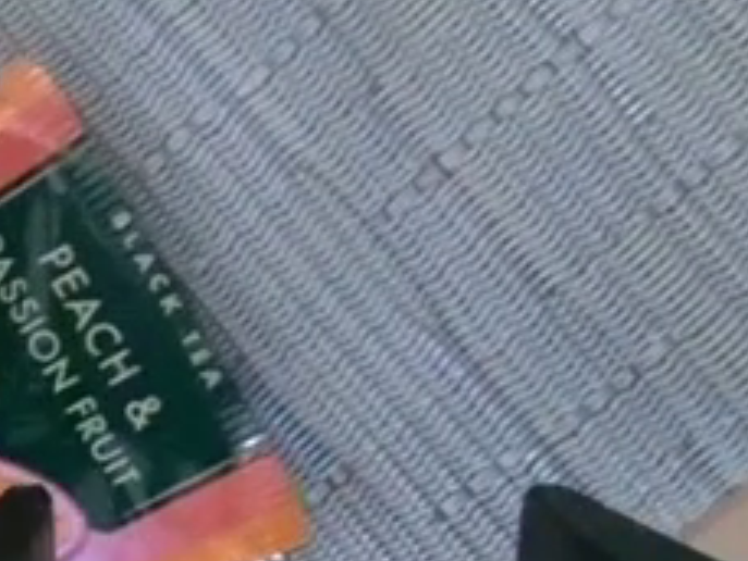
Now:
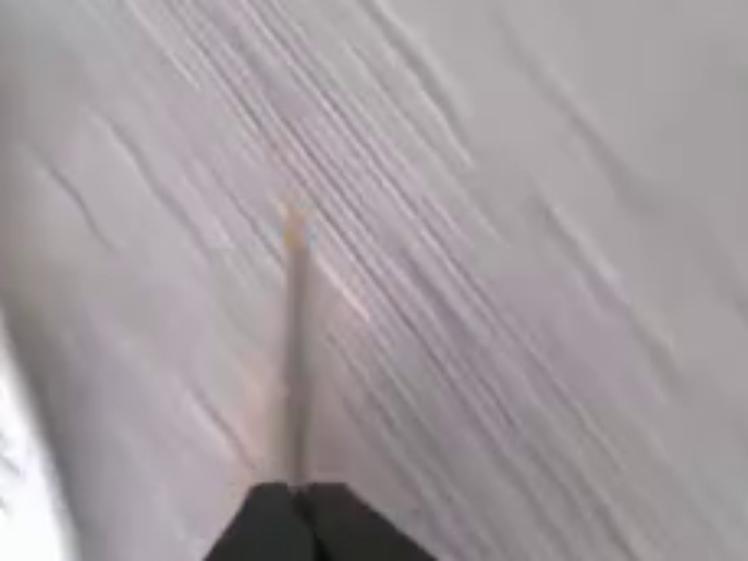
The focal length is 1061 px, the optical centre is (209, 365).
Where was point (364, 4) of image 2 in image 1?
out of view
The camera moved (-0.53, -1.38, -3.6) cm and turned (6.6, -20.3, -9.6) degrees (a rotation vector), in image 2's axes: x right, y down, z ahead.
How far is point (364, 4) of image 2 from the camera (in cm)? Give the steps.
Same point in image 1: out of view, so can't triangulate
Estimated depth ≈ 17.6 cm
